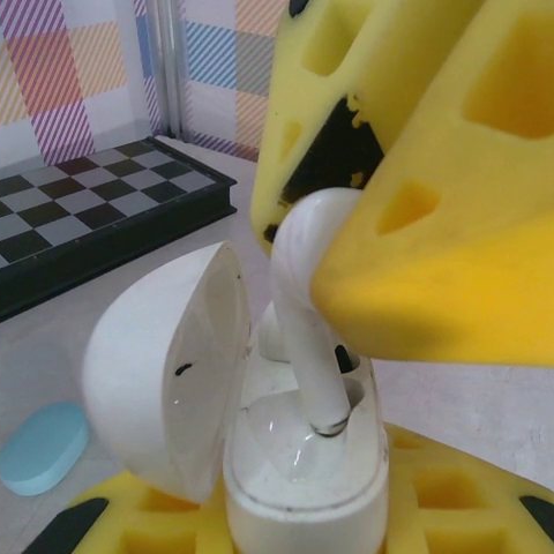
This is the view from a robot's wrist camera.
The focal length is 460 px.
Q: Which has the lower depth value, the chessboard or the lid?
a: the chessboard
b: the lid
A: b
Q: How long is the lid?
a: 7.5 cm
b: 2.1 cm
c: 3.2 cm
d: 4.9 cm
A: c
